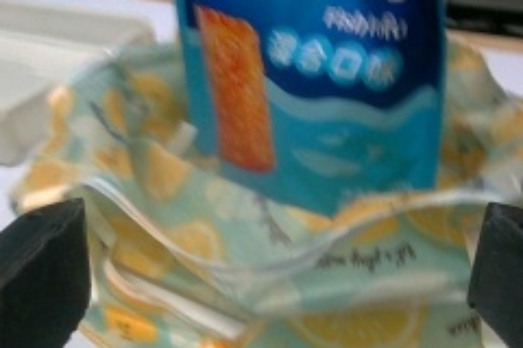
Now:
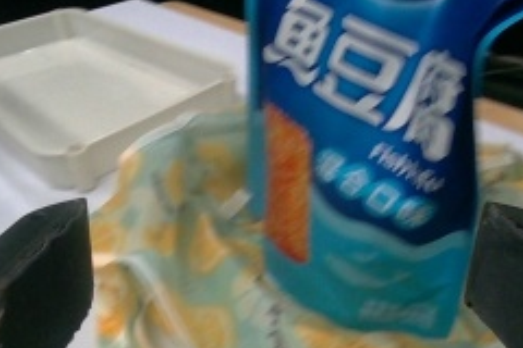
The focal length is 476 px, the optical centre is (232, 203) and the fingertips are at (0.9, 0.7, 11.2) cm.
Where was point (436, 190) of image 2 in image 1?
[404, 37]
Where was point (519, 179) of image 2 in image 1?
[457, 61]
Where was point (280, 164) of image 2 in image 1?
[228, 70]
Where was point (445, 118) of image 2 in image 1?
out of view
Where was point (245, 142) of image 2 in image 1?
[180, 72]
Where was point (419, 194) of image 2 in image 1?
[386, 47]
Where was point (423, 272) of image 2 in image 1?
[398, 141]
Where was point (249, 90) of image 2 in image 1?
[178, 6]
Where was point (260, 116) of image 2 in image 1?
[194, 33]
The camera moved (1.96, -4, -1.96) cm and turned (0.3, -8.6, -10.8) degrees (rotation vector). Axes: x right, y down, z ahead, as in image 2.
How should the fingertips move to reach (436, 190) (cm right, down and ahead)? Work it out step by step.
Same point in image 1: (404, 37)
Lens distortion: small
Without the rotation = (404, 37) rotated by (-0.3, 8.6, 10.8) degrees = (520, 72)
Shift in y = 72 - 190 = -118 px
Pixels from centre = 72 - 203 = -131 px
Depth = (focal length * move down - pixels from centre * move ahead) / shift = (476 * (-4) - (-131) * (-1.96)) / (-118) = (-1904 - 256.76) / (-118) = -2160.76 / (-118) = 18.3 cm
Right of the camera = (x - centre x) * depth / focal length = (436 - 232) * 18.3 / 476 = 7.8 cm
Down from the camera = (y - centre y) * depth / focal length = (190 - 203) * 18.3 / 476 = -0.5 cm
Offset = (right, down, depth) - fingertips = (7.8, -0.5, 18.3) - (0.9, 0.7, 11.2) = (6.9, -1.2, 7.1) cm
Between the fingers? no
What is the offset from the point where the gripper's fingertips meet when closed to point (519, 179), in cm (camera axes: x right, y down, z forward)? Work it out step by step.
Same point in image 1: (457, 61)
Lens distortion: small
Without the rotation = (457, 61) rotated by (-0.3, 8.6, 10.8) degrees = (577, 106)
Shift in y = 106 - 179 = -73 px
Pixels from centre = 106 - 203 = -97 px
Depth = (focal length * move down - pixels from centre * move ahead) / shift = (476 * (-4) - (-97) * (-1.96)) / (-73) = (-1904 - 190.12) / (-73) = -2094.12 / (-73) = 28.7 cm
Right of the camera: about 17.5 cm
Down from the camera: about -1.5 cm
Offset = (right, down, depth) - fingertips = (17.5, -1.5, 28.7) - (0.9, 0.7, 11.2) = (16.6, -2.2, 17.5) cm
Between the fingers? no
